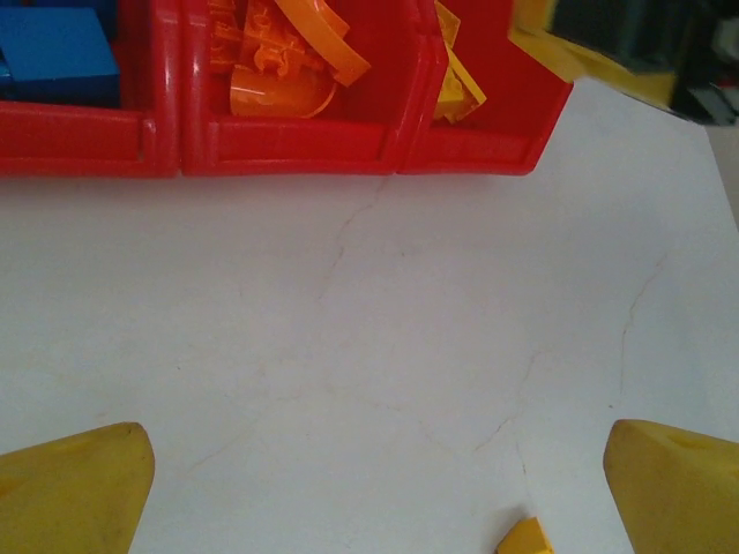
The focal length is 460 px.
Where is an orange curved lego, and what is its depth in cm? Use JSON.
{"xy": [350, 66], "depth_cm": 24.7}
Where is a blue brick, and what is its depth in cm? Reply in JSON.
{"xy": [54, 49], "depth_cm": 18.4}
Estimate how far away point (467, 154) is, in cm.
28.5
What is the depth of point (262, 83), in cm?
24.6
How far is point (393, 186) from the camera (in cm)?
30.0
